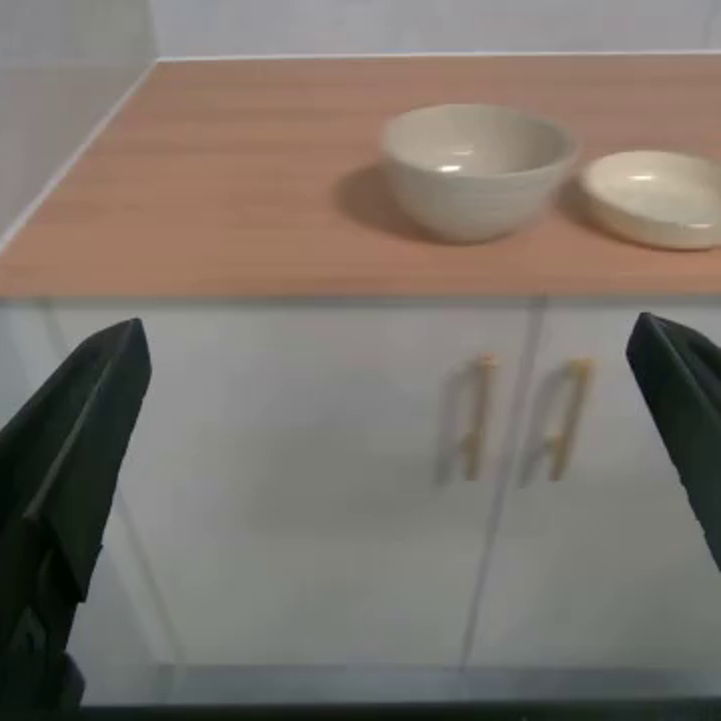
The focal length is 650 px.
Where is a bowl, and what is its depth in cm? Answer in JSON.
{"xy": [477, 157], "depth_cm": 54.9}
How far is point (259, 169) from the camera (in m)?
0.629
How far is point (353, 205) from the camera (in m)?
0.562
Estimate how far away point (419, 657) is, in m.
0.960
